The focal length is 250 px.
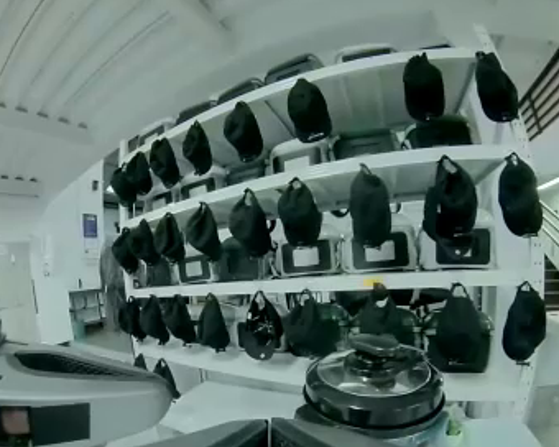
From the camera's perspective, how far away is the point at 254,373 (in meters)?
0.952

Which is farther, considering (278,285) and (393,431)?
(278,285)

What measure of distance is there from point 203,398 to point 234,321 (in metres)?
0.818

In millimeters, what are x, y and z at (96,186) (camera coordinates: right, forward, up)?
(-3541, 4345, 921)

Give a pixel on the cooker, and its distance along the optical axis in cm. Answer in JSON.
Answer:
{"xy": [374, 382], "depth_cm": 33.2}

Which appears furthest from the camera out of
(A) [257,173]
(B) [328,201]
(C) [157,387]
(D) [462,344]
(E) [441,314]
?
(B) [328,201]

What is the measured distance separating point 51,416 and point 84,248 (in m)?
5.012

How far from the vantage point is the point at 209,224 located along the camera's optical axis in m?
1.077

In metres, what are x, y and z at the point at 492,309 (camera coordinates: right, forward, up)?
(1.102, 1.003, -0.364)

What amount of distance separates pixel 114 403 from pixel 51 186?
4763 millimetres

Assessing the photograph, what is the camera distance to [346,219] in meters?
1.523

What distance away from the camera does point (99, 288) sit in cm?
377.9

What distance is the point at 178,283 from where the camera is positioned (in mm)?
1382

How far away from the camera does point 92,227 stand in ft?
13.346

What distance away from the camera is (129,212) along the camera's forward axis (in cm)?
143.4

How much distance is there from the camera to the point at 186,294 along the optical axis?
3.721 ft

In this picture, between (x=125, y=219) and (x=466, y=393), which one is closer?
(x=466, y=393)

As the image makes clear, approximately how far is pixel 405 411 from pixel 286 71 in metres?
1.381
